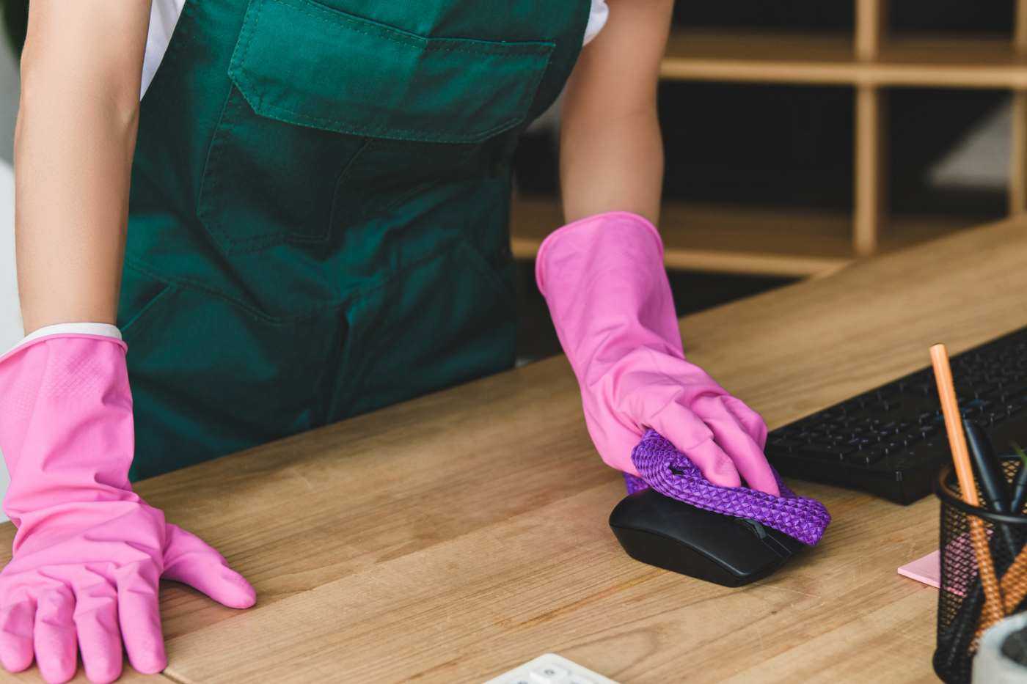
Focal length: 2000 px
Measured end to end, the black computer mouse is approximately 11cm.
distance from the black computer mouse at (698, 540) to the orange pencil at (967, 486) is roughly 19cm
